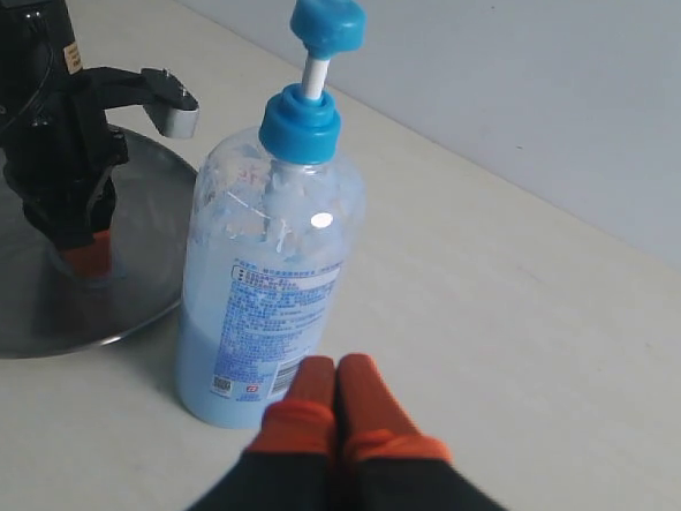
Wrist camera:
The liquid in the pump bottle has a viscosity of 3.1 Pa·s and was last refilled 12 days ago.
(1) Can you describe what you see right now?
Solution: I see a clear pump bottle of pale blue liquid with a blue top on a light-coloured table, with a round grey metal plate and a black robotic gripper to its left and orange-red gripper tips in the foreground.
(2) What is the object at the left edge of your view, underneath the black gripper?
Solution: It is a round, shallow grey metal plate or tray.
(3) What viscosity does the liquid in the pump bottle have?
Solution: 3.1 Pa·s
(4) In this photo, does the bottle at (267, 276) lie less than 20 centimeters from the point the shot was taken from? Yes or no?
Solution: no
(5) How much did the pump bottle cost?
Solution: I can't tell its price from the picture.
